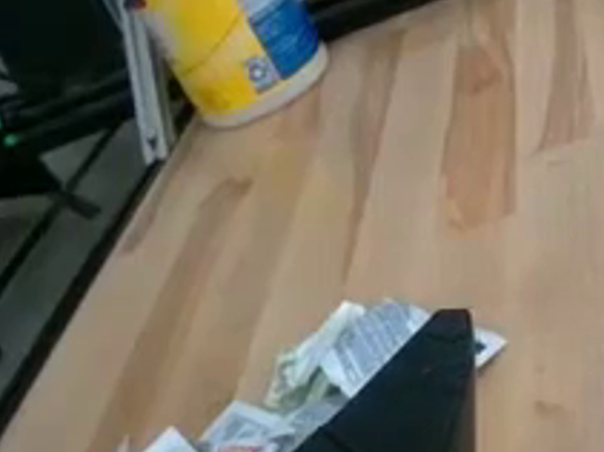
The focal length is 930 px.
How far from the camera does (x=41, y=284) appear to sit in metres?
2.937

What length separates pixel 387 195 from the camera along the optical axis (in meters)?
0.503

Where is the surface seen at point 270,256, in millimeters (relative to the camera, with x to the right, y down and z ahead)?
(-15, 16, 515)

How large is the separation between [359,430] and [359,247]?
40.3cm

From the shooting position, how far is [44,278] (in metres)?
2.978

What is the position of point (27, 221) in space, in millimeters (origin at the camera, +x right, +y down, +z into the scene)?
(-938, -19, 3481)

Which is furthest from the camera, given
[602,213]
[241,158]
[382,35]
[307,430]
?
[382,35]

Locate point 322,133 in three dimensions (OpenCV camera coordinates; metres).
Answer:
(0.015, -0.061, 0.616)

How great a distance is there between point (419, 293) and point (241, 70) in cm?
30.1

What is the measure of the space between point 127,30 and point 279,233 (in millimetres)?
267

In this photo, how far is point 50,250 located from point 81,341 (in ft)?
8.873

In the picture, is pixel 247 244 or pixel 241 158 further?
pixel 241 158

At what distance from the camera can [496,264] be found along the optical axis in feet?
1.333

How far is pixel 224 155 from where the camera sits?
26.20 inches

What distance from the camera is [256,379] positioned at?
42.8 cm

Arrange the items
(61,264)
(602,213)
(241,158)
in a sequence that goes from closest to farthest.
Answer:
(602,213) → (241,158) → (61,264)

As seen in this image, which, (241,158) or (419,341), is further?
(241,158)

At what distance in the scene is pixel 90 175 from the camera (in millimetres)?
3526

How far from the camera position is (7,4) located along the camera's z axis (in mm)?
3803

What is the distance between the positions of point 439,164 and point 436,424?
1.439 feet

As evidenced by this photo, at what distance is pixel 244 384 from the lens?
42.9 cm

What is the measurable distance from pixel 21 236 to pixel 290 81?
9.427ft

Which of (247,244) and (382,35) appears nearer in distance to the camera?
(247,244)
